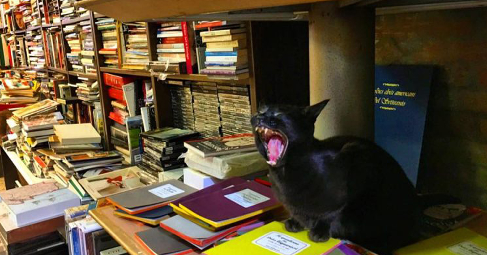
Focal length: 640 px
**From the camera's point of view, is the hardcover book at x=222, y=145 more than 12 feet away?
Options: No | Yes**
No

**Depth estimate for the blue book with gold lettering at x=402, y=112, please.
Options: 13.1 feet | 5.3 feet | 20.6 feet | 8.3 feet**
5.3 feet

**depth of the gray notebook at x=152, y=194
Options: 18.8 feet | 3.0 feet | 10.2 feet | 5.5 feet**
5.5 feet

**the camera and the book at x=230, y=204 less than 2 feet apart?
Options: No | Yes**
No

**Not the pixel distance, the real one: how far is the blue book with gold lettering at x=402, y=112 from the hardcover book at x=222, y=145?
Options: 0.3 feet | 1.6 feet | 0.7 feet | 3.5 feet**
1.6 feet

